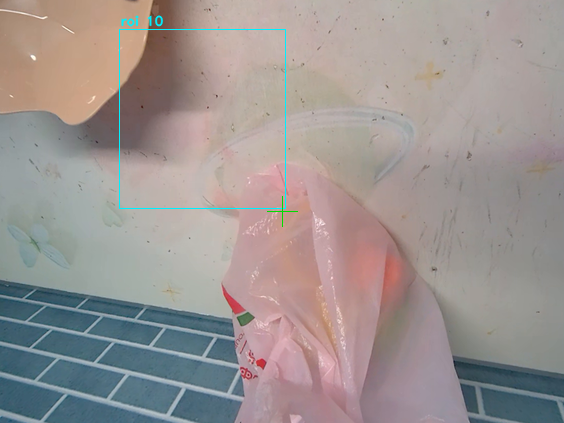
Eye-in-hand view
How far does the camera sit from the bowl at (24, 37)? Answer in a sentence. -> From where the picture was taken, the bowl at (24, 37) is about 0.379 m away.
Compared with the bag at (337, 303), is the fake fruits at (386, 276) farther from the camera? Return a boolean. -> True
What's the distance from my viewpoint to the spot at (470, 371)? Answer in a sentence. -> Seen from the camera, the spot at (470, 371) lies at a depth of 0.451 m.
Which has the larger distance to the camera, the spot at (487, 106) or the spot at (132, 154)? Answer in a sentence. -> Measured from the camera, the farther of the spot at (487, 106) and the spot at (132, 154) is the spot at (132, 154).
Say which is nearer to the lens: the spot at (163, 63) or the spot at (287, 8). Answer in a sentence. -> Of the spot at (163, 63) and the spot at (287, 8), the shallower in depth is the spot at (287, 8).
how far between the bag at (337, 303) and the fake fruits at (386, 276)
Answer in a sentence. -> Measured point to point, the bag at (337, 303) and the fake fruits at (386, 276) are 0.082 m apart.
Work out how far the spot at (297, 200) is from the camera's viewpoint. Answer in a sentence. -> The range from the camera to the spot at (297, 200) is 0.367 m.
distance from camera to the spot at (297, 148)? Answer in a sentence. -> The z-distance from the camera to the spot at (297, 148) is 0.384 m.
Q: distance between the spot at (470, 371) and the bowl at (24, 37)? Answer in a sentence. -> The distance of the spot at (470, 371) from the bowl at (24, 37) is about 0.644 m.
